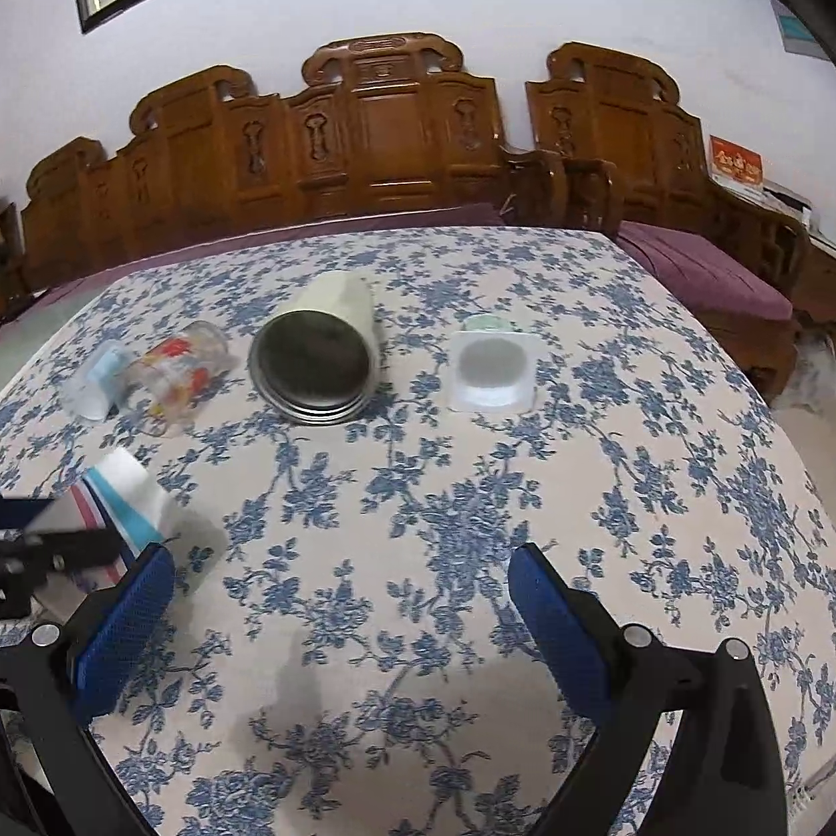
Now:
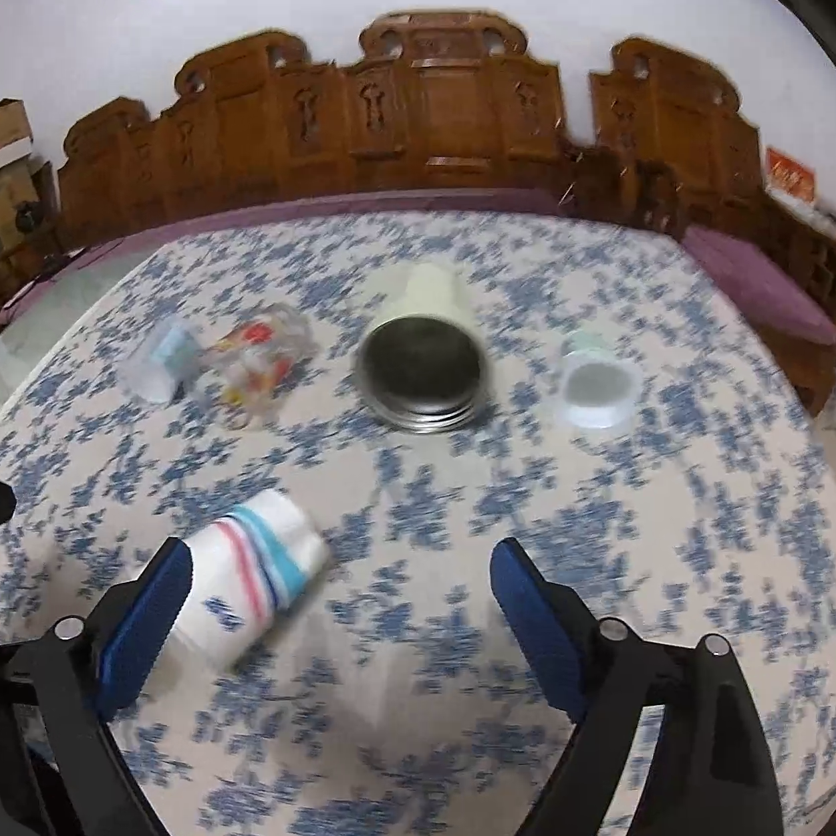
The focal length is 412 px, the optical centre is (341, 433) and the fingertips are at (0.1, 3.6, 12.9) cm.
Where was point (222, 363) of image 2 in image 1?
[149, 379]
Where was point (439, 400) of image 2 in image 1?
[334, 393]
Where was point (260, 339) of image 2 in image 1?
[177, 352]
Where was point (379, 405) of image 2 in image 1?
[279, 402]
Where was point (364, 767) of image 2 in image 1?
[254, 738]
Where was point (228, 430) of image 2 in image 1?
[152, 437]
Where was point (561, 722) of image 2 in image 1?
[459, 696]
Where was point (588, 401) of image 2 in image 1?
[488, 381]
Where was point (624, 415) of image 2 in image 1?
[529, 391]
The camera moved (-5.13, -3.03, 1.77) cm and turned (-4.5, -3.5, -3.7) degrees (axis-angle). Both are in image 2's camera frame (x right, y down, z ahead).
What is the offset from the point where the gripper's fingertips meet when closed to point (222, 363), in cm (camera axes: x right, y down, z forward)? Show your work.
In image 1: (149, 379)
Lens distortion: too large to triangulate
Depth ≈ 29.2 cm
Right of the camera ≈ -8.8 cm
Down from the camera ≈ -5.2 cm
From the fingertips = (right, down, depth) - fingertips = (-8.8, -5.2, 29.2) - (0.1, 3.6, 12.9) = (-8.9, -8.8, 16.3) cm
Would closing now pinch that exact spot? no
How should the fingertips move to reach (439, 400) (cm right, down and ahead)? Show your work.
In image 1: (334, 393)
Lens distortion: small
Without the rotation = (334, 393) rotated by (4.5, 3.5, 3.7) degrees = (363, 360)
Parallax in x = 363 - 439 = -76 px
Pixels from centre = 363 - 341 = 22 px
Depth = (focal length × move right - pixels from centre × move ahead) / parallax = (412 × (-5.13) - 22 × 1.77) / (-76) = (-2113.56 - 38.94) / (-76) = -2152.5 / (-76) = 28.3 cm
Right of the camera ≈ 6.9 cm
Down from the camera ≈ -2.3 cm
From the fingertips = (right, down, depth) - fingertips = (6.9, -2.3, 28.3) - (0.1, 3.6, 12.9) = (6.8, -5.9, 15.4) cm
Would closing now pinch that exact spot? no
